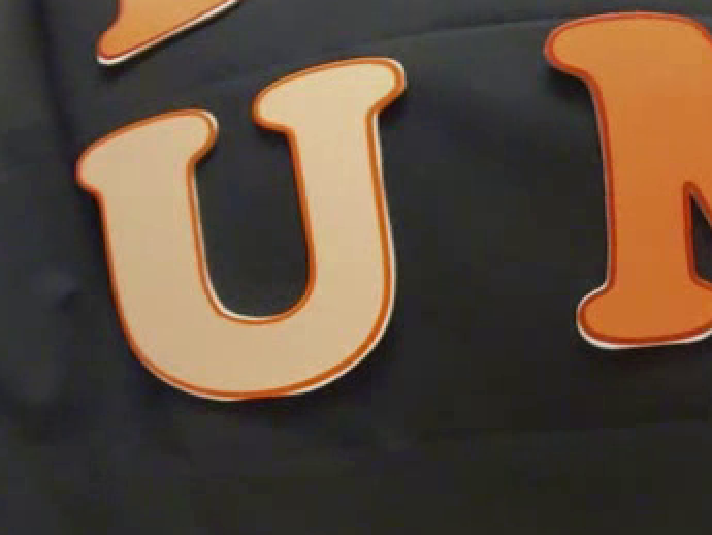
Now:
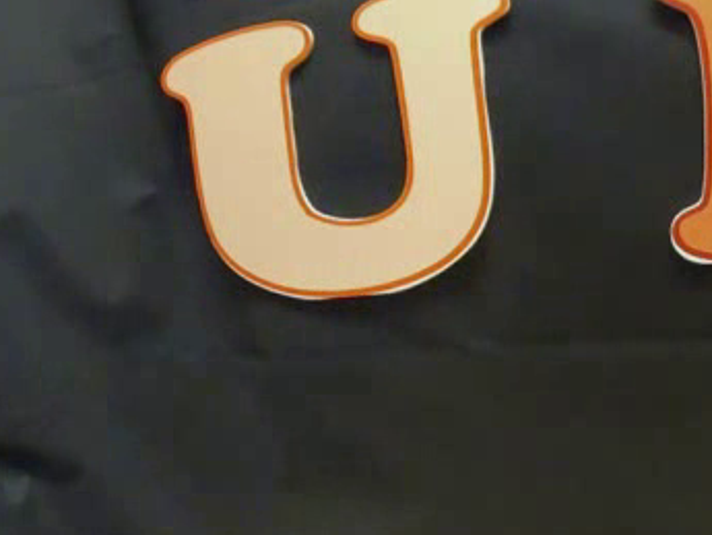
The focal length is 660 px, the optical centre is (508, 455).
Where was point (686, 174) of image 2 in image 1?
[590, 254]
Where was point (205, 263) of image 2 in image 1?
[124, 363]
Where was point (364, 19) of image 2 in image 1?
[264, 106]
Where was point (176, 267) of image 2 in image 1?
[98, 366]
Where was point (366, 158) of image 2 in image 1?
[270, 253]
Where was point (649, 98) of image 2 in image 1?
[549, 176]
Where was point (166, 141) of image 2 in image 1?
[84, 236]
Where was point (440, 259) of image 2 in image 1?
[347, 357]
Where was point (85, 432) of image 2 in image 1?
[18, 528]
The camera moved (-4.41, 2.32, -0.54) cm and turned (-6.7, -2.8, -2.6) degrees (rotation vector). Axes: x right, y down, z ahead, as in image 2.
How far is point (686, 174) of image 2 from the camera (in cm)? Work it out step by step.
In image 1: (590, 254)
Lens distortion: too large to triangulate
Depth ~ 47.0 cm
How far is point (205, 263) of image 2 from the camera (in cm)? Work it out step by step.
In image 1: (124, 363)
Lens distortion: too large to triangulate
Depth ~ 52.0 cm
